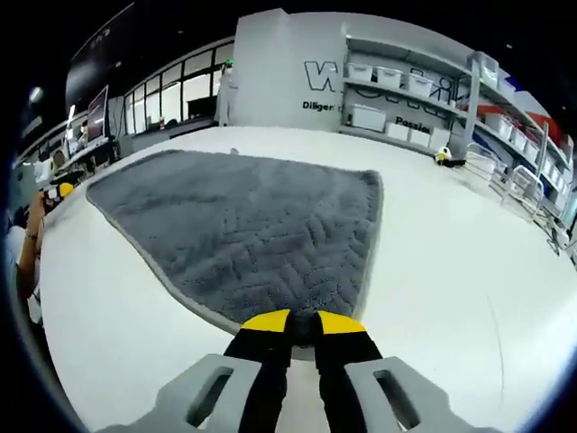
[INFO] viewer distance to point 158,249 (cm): 15.4
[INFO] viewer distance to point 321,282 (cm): 13.8
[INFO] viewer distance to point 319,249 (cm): 16.7
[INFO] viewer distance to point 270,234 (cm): 17.7
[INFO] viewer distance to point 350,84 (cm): 190.1
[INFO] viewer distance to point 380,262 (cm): 16.8
